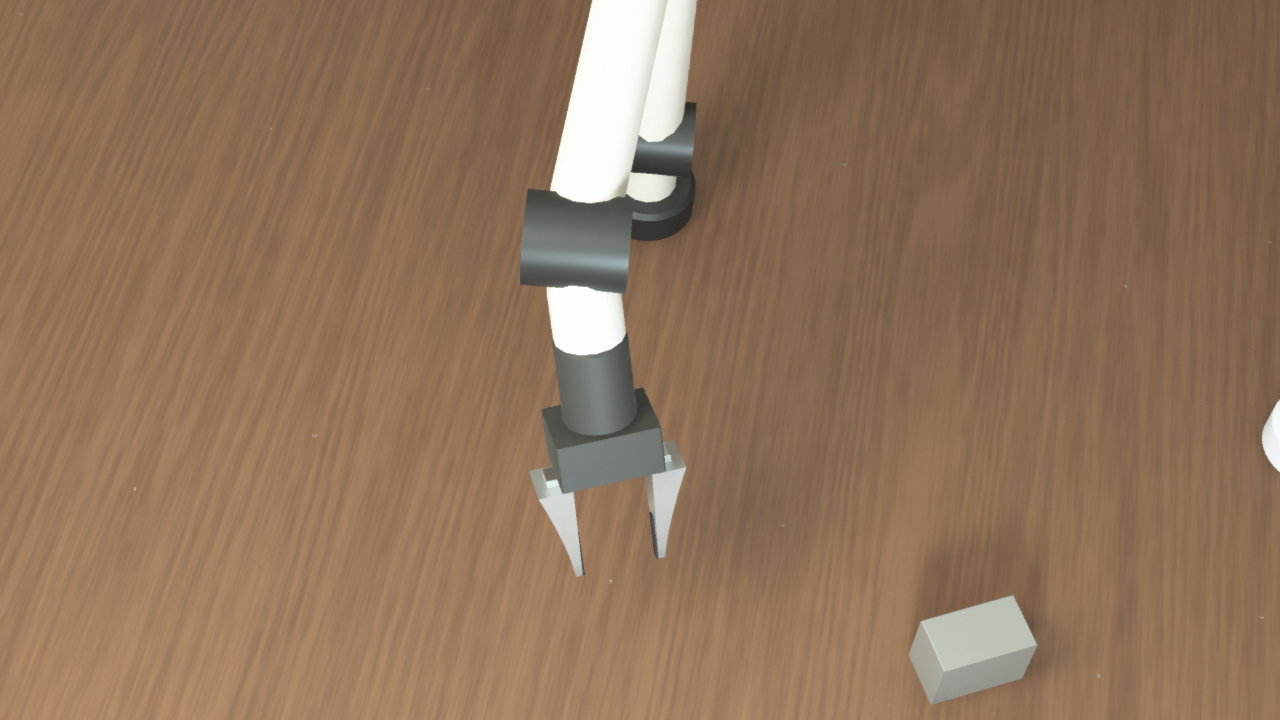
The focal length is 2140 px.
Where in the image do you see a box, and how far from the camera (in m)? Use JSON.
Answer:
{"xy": [972, 649], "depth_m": 1.543}

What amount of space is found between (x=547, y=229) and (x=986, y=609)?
46.8cm

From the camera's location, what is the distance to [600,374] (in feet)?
4.54

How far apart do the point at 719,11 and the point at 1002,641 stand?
2.273 ft

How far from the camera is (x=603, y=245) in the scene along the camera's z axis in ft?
4.36

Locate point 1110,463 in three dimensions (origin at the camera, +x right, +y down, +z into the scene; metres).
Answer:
(0.375, 0.082, 1.708)

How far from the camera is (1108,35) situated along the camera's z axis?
1976 millimetres

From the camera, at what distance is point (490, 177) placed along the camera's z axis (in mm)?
1835

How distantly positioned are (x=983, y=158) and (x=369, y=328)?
0.56 meters

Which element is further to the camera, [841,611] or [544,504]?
[841,611]

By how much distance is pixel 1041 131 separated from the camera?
1.90 metres

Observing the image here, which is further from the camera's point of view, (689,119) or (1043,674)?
(689,119)

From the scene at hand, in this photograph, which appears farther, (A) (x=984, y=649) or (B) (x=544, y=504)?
(A) (x=984, y=649)

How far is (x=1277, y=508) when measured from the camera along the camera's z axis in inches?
66.69

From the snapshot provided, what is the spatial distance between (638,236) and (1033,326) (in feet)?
1.11

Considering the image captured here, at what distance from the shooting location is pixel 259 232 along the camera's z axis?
1.79 metres

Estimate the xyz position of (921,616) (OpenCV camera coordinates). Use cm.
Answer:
(21.3, 19.4, 161.9)

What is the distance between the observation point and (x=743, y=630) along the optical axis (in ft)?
5.26
